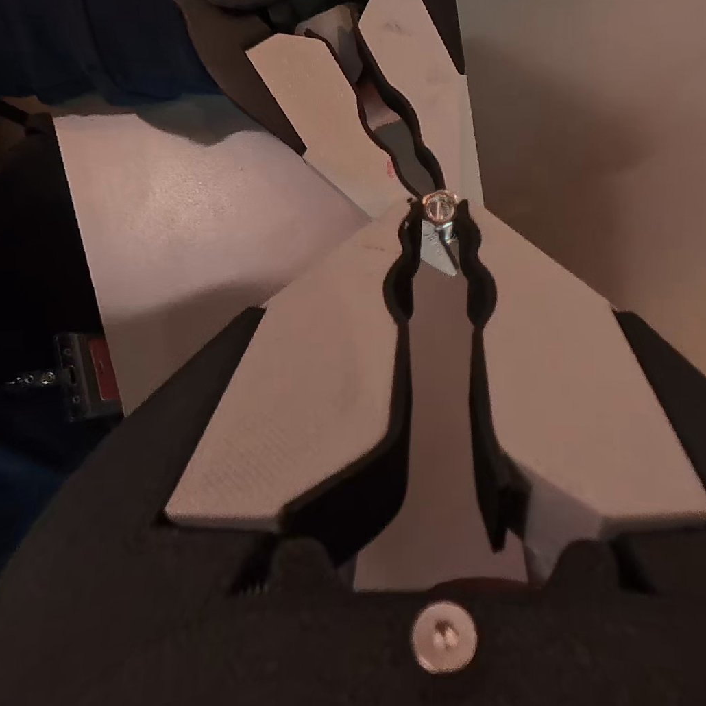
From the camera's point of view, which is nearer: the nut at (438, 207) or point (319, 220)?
Of point (319, 220) and the nut at (438, 207), the one nearer the lens is the nut at (438, 207).
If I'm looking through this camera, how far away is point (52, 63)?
The range from the camera to point (52, 63) is 31.5 centimeters.
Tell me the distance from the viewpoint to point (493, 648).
Measured from the camera, point (493, 648) is 5.3 centimeters away.
